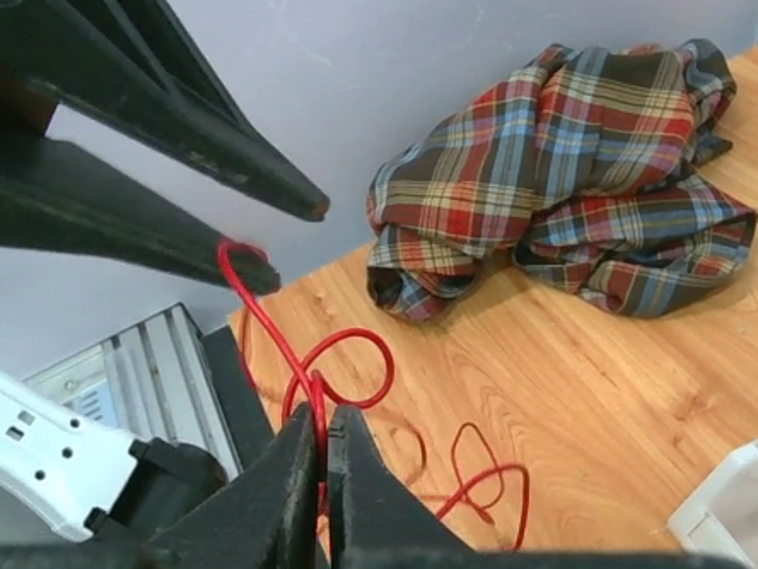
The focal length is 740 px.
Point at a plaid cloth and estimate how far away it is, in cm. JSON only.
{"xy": [550, 176], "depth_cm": 58.0}
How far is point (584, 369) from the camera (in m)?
0.571
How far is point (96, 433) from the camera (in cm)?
42.7
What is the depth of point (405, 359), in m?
0.624
